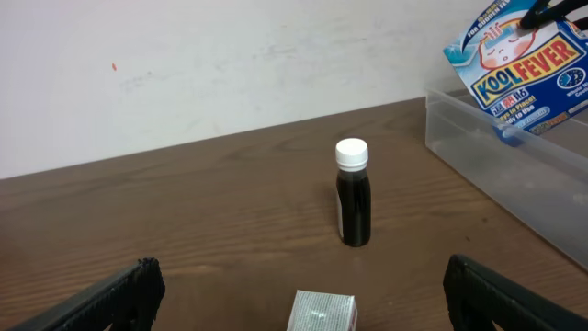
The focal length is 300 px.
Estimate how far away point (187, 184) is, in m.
0.475
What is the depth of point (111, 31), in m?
0.500
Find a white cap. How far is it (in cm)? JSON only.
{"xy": [352, 147], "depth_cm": 27.7}
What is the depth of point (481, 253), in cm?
29.2
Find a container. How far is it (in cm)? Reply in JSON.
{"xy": [531, 175], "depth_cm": 28.7}
